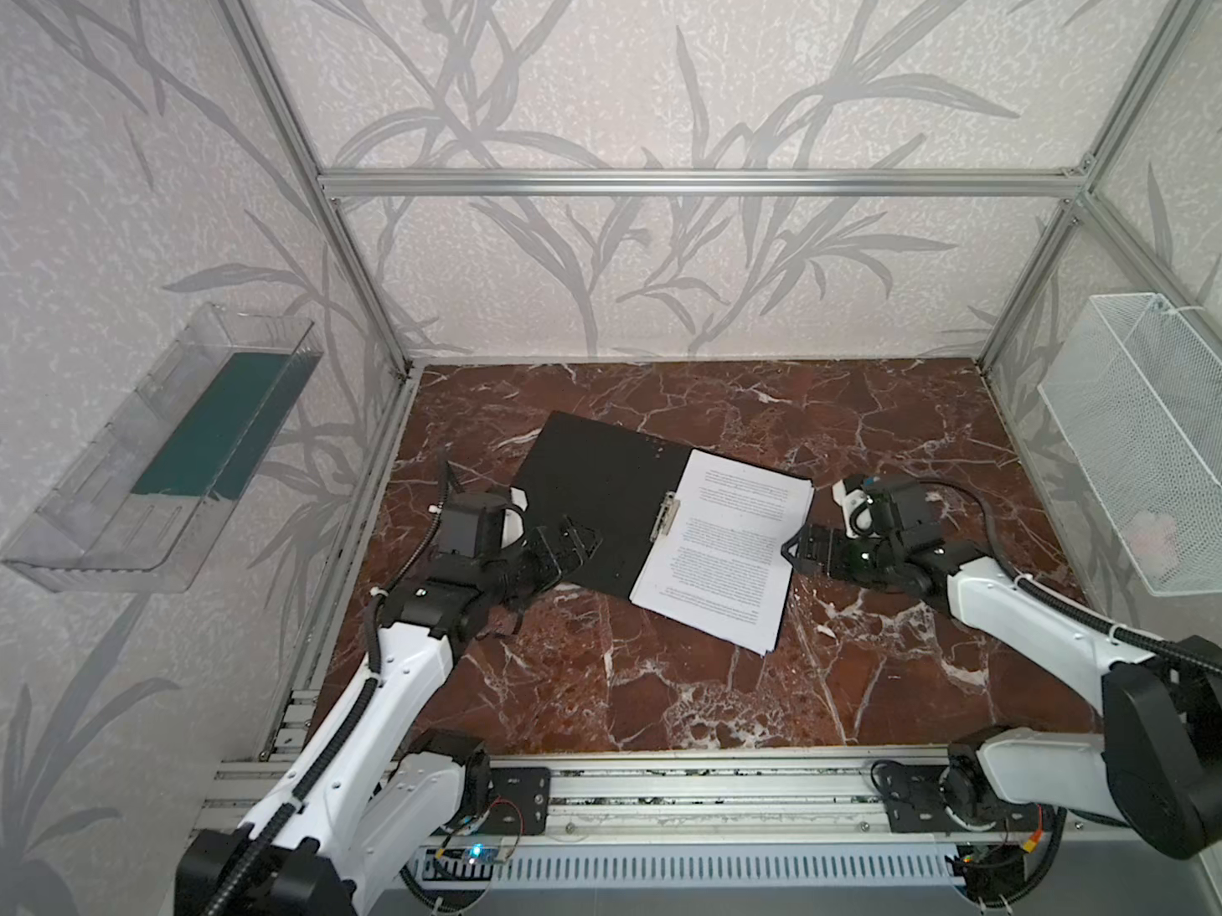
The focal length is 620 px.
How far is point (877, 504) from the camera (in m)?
0.726
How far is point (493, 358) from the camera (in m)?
1.273
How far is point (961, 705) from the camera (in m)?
0.829
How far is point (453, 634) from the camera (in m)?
0.564
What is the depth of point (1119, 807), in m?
0.462
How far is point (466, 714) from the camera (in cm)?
82.1
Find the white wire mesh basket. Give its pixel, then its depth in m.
(1166, 477), 0.814 m
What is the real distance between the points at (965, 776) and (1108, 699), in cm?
28.4
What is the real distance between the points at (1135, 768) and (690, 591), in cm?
56.7
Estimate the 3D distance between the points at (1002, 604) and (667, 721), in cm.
46.1
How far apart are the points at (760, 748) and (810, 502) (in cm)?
38.3
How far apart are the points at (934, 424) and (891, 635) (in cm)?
43.4
